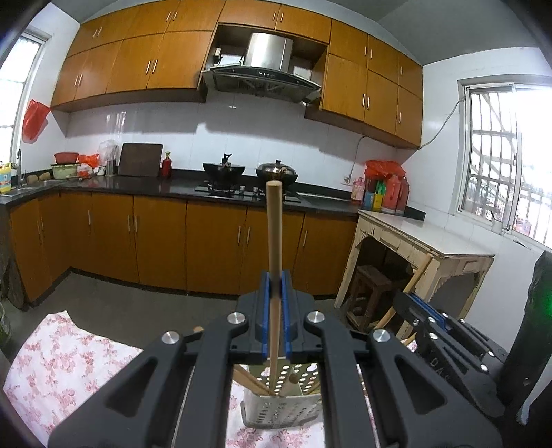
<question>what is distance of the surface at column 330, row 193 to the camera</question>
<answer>1.98 metres</answer>
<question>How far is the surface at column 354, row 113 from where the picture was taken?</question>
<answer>1.43 metres</answer>
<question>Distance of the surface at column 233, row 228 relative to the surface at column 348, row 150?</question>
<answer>1.36 metres</answer>
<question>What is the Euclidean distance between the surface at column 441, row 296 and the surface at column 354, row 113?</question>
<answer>1.62 metres</answer>
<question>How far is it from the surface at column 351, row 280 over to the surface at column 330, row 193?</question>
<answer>0.85 metres</answer>
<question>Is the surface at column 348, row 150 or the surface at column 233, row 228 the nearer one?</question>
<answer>the surface at column 233, row 228</answer>
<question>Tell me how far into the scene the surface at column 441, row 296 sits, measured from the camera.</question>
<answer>1.23 metres</answer>
